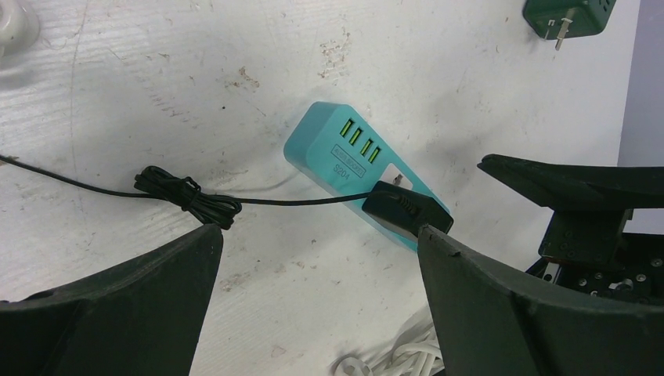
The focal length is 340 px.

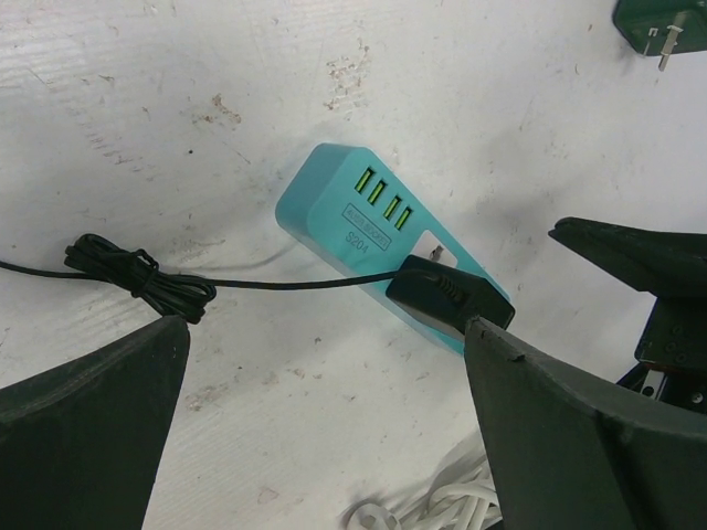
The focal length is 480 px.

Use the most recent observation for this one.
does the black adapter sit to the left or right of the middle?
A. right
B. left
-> A.
